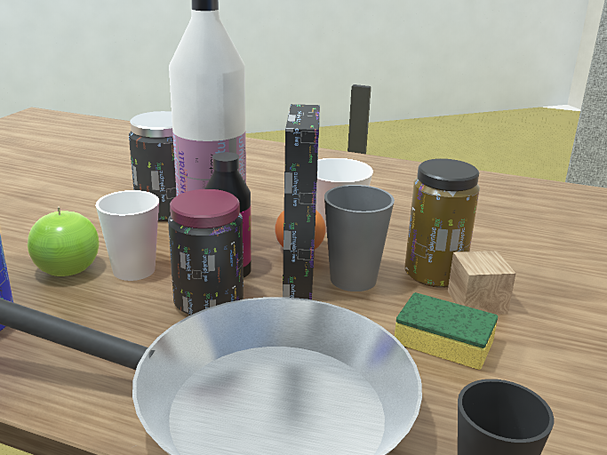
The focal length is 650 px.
Query: Which has more distance from the camera: the cup at <356, 234> or the pan at <257, 389>?
(A) the cup (B) the pan
Result: A
Query: Can you see whether the spot at <201, 168> or the sponge at <446, 330> is farther from the camera?
(A) the sponge at <446, 330> (B) the spot at <201, 168>
Result: B
Query: distance from camera to the spot at <200, 374>?
(A) 133.8 cm (B) 60.9 cm
Result: B
Query: What's the camera's distance to the cube at <482, 281>?
(A) 70.2 cm (B) 109.3 cm
Result: A
